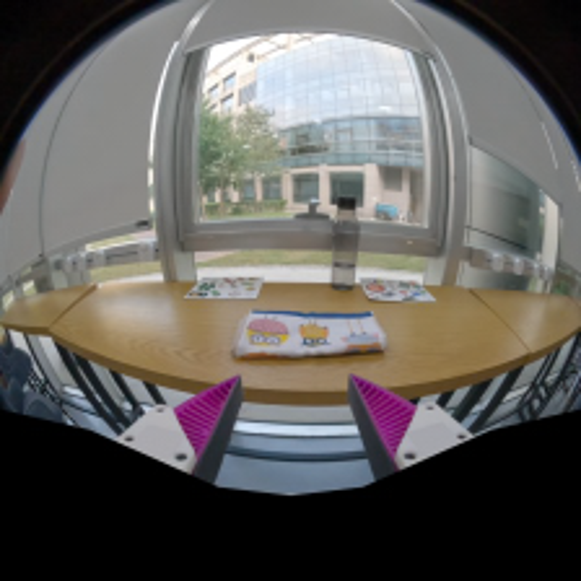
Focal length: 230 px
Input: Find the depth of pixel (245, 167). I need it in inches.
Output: Estimated at 25.9 in.
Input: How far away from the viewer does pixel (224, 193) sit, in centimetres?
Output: The depth is 69.5 cm.
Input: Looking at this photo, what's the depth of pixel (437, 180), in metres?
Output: The camera is 0.575 m from pixel (437, 180).
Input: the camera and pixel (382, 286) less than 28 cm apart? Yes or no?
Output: No.
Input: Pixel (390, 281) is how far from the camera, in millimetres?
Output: About 669 mm.
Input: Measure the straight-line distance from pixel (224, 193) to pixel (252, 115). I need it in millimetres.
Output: It comes to 296 mm.
